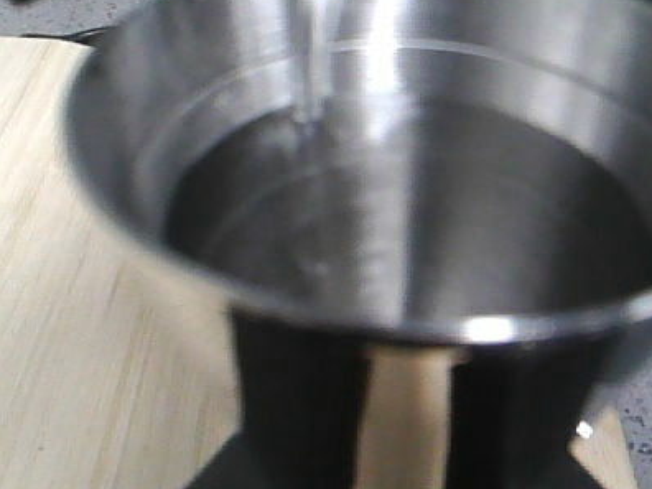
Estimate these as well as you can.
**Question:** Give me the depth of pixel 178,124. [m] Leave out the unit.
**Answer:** 0.102

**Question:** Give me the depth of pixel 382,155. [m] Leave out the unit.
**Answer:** 0.115

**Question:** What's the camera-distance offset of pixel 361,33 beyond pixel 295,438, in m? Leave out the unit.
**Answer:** 0.047

